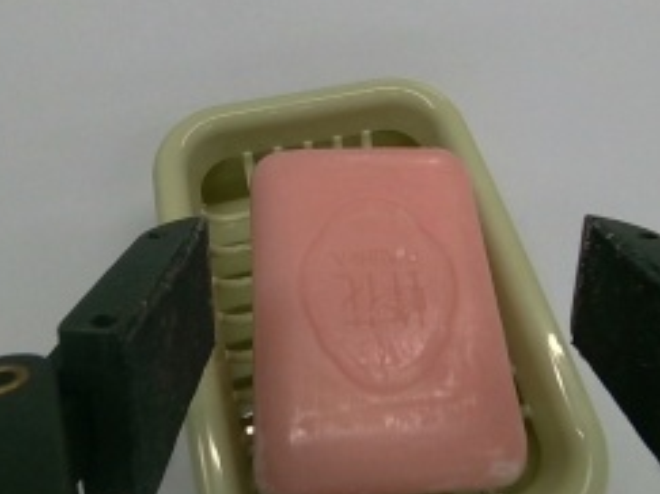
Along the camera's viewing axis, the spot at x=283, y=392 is 0.108 m out.
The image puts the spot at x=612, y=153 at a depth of 0.195 m.
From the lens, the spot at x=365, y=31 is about 0.214 m away.
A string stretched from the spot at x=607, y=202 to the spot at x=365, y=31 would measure 0.103 m.
